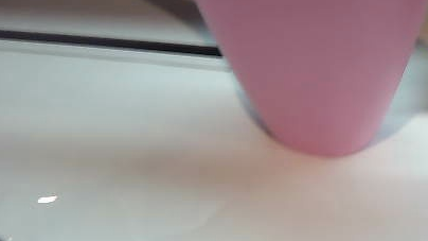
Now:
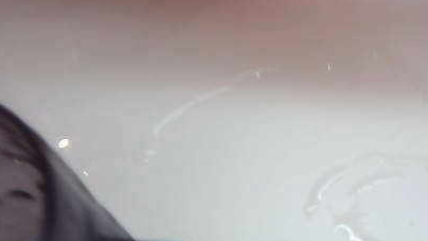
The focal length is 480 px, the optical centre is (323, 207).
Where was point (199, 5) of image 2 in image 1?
[237, 189]
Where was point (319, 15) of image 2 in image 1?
[334, 208]
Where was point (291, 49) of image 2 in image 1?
[313, 239]
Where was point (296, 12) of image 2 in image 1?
[316, 203]
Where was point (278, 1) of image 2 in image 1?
[301, 191]
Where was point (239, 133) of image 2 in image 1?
out of view
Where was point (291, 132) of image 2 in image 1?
out of view
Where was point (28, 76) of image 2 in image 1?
out of view
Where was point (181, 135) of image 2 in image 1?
out of view
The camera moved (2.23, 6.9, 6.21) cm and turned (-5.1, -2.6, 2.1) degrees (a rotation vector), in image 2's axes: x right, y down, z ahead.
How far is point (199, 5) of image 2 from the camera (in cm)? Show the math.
In image 1: (237, 189)
Lens distortion: small
Corrected for the turn = (237, 189) rotated by (5.1, 2.6, -2.1) degrees = (257, 149)
Disparity in y = 149 - 5 = 144 px
Pixels from centre = 149 - 207 = -58 px
Depth = (focal length · move down - pixels from centre · move ahead) / disparity = (480 · 6.9 - (-58) · 6.21) / 144 = (3312 - (-360.18)) / 144 = 3672.18 / 144 = 25.5 cm
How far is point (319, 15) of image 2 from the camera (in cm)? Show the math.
In image 1: (334, 208)
Lens distortion: small
Corrected for the turn = (334, 208) rotated by (5.1, 2.6, -2.1) degrees = (355, 164)
Disparity in y = 164 - 15 = 149 px
Pixels from centre = 164 - 207 = -43 px
Depth = (focal length · move down - pixels from centre · move ahead) / disparity = (480 · 6.9 - (-43) · 6.21) / 149 = (3312 - (-267.03)) / 149 = 3579.03 / 149 = 24.0 cm
